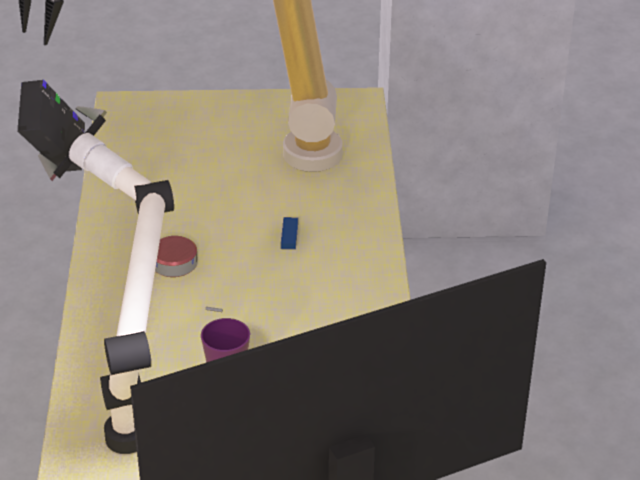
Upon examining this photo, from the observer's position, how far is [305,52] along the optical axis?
2.754 meters

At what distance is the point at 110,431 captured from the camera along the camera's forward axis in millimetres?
2294

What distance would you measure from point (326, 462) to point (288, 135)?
1.103m

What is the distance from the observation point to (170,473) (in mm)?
1835

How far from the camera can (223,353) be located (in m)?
2.344

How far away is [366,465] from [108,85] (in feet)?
9.907

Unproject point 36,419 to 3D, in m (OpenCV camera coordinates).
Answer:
(-0.690, 0.437, 3.587)

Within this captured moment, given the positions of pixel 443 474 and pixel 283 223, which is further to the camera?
pixel 283 223

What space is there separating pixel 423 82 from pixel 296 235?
1.222m

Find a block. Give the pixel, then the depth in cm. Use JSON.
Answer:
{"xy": [289, 233], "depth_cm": 272.0}

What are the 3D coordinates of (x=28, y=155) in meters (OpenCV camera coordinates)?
(-0.882, -0.256, 4.457)

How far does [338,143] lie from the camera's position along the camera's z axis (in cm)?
291.3

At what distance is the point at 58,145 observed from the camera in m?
2.498

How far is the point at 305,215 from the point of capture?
2787mm

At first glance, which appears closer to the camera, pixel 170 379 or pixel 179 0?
pixel 170 379

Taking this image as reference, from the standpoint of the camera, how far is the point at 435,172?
4.008m

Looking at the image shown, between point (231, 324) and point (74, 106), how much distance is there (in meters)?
2.417

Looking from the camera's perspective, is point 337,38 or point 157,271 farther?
point 337,38
